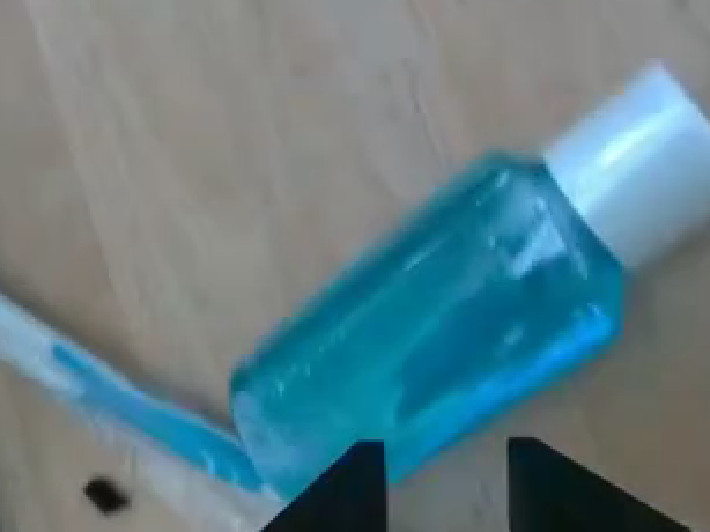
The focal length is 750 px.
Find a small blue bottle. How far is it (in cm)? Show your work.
Location: (475, 306)
Edges: (419, 210), (548, 383)
Size in the image = sqrt((548 - 419)**2 + (383 - 210)**2) = 216 px
Real size ~ 3.5 cm
Distance = focal length * real size / size in the image = 750 * 3.5 / 216 = 12.2 cm
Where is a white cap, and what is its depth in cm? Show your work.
Location: (651, 176)
Edges: (585, 220), (708, 122)
Size in the image = sqrt((708 - 585)**2 + (220 - 122)**2) = 157 px
Real size ~ 2.1 cm
Distance = focal length * real size / size in the image = 750 * 2.1 / 157 = 10.0 cm
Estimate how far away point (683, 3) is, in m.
0.113
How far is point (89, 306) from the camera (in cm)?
17.8
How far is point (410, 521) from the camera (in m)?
0.141
